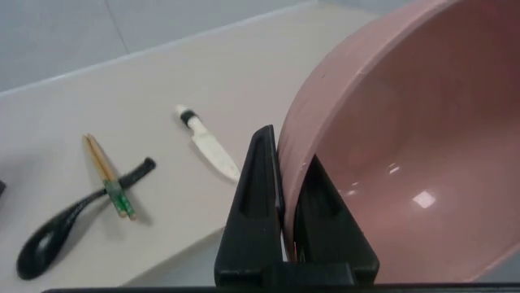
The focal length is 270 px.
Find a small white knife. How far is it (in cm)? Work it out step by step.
Position in the image: (212, 150)
Endpoints: (199, 150), (214, 137)
Size in the image = √((214 − 199)² + (150 − 137)²) = 20 px
Actual size ≈ 2.8 cm
Depth = focal length × actual size ÷ size in the image = 270 × 2.8 ÷ 20 = 37.8 cm
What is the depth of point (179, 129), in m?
0.41
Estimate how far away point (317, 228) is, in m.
0.07
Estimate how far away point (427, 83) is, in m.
0.13
